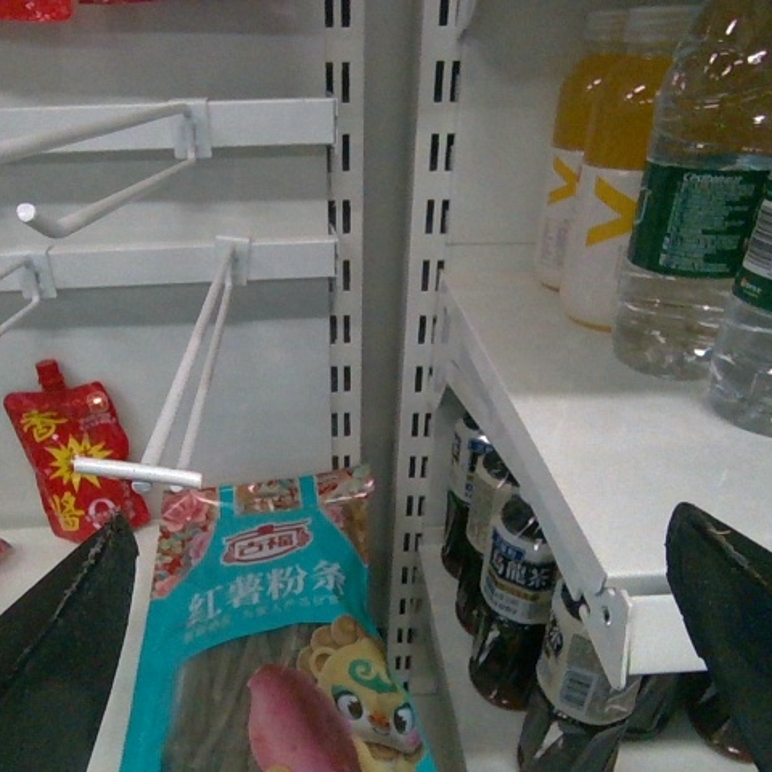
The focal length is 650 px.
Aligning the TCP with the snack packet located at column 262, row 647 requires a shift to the left.
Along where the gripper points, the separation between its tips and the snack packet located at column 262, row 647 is 22.1cm.
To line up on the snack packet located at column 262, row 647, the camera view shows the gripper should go down.
